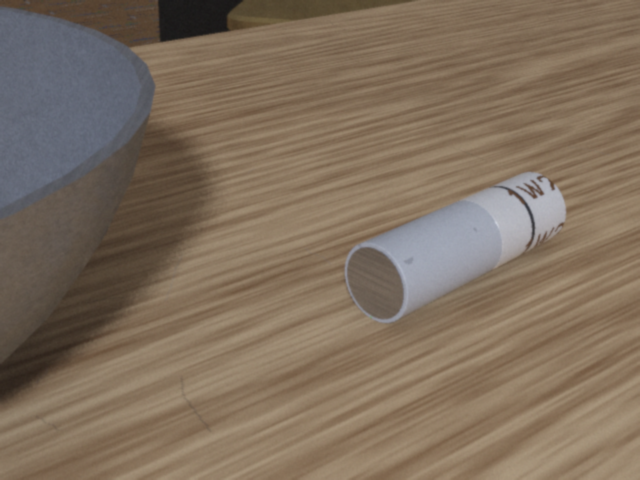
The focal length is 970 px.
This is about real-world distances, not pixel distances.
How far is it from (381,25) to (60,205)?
39.4cm

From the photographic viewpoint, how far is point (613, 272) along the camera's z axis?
0.271 m

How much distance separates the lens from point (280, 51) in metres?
0.472

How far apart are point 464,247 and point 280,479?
8.6cm

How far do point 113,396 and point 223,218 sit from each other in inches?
3.75

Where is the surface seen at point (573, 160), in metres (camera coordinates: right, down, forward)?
(0.091, -0.029, 0.349)

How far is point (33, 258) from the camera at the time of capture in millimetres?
155

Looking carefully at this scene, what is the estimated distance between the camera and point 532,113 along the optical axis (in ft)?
1.299

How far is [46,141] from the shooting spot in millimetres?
247

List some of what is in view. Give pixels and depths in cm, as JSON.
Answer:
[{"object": "battery", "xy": [452, 246], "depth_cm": 24.4}]

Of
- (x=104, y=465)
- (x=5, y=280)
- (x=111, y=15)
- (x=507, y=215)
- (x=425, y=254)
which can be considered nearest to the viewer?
(x=5, y=280)

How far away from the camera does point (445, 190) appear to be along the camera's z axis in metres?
0.321

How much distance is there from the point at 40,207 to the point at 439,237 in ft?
0.392

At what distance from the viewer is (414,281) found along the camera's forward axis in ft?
0.768

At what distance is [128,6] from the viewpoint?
11.687 ft

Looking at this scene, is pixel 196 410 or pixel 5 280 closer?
pixel 5 280

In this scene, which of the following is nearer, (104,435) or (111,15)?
(104,435)

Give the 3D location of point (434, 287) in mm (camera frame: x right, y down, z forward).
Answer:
(28, 12, 240)
